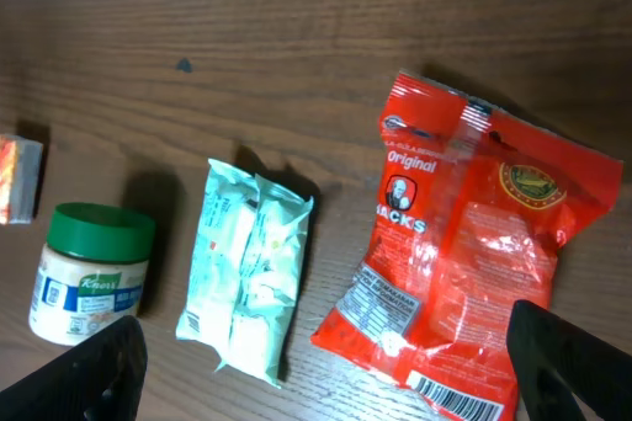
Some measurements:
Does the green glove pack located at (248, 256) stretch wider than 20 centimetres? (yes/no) No
